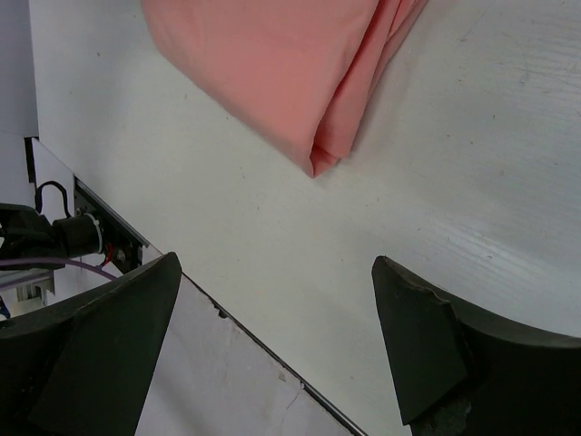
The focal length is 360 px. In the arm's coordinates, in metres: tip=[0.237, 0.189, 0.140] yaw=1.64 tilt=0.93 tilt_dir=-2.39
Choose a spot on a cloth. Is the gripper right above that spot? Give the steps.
Cloth: at (293, 67)
Spot straight below the gripper: (399, 219)
Gap right in the picture ≈ -0.075 m
Gap up in the picture ≈ 0.102 m
Picture right, in the arm's axes = (cos(yaw), sin(yaw)) = (cos(1.64), sin(1.64)) = (-0.069, 0.998)
Picture up, in the arm's axes = (-sin(yaw), cos(yaw)) = (-0.998, -0.069)
Move = gap right × picture right + gap up × picture up = -0.075 × (-0.069, 0.998) + 0.102 × (-0.998, -0.069) = (-0.097, -0.082) m
New position = tip + move = (0.237, 0.189) + (-0.097, -0.082) = (0.140, 0.107) m
Length of the move = √((-0.097)² + (-0.082)²) = 0.127 m
Lined up (within 0.02 m)? 0.127 ≥ 0.02, so no
